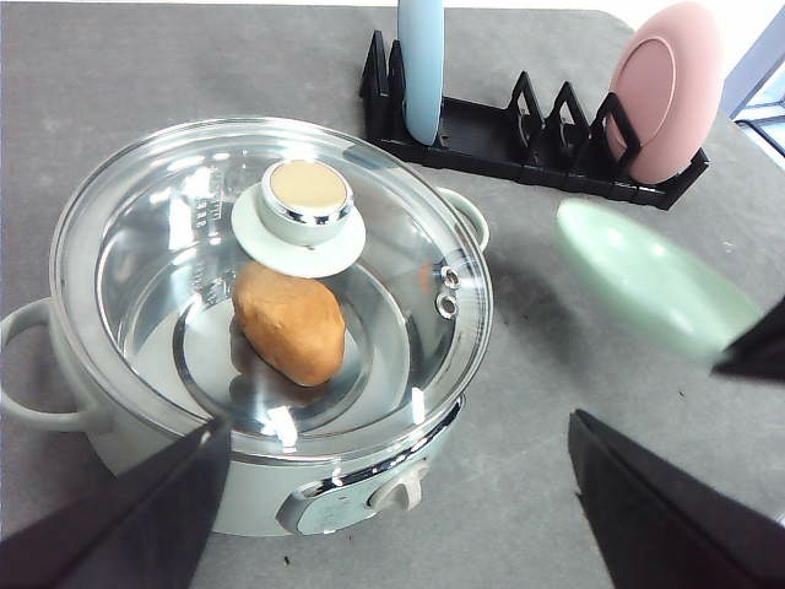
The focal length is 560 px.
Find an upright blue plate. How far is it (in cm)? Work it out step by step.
Location: (420, 63)
Opposite edges: (404, 73), (443, 73)
Size in the image = 443 - 404 = 39 px
Actual size ~ 3.8 cm
Distance from the camera = focal length * actual size / size in the image = 560 * 3.8 / 39 = 54.6 cm
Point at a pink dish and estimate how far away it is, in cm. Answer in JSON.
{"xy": [669, 86], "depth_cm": 60.3}
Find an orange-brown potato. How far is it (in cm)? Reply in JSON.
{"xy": [291, 322], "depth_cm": 33.7}
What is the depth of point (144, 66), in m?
0.602
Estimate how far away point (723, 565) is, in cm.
7.5
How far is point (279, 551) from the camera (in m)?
0.360
